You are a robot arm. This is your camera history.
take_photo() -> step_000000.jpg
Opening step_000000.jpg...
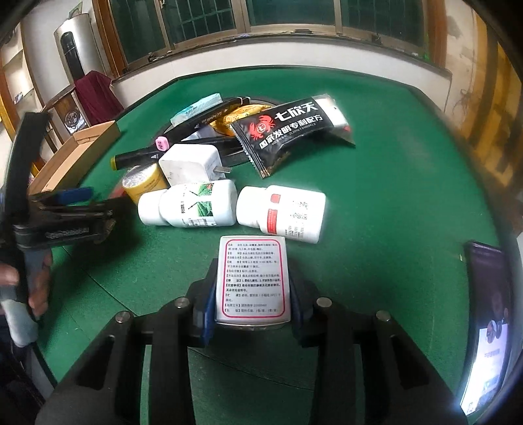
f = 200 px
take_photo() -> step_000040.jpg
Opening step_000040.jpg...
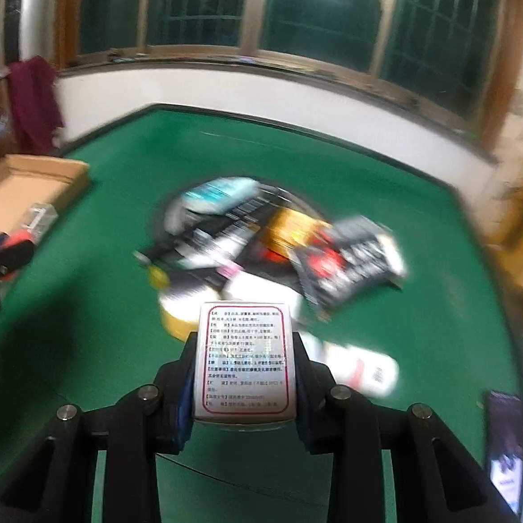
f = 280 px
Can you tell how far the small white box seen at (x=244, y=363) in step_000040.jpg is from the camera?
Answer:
9.3 centimeters
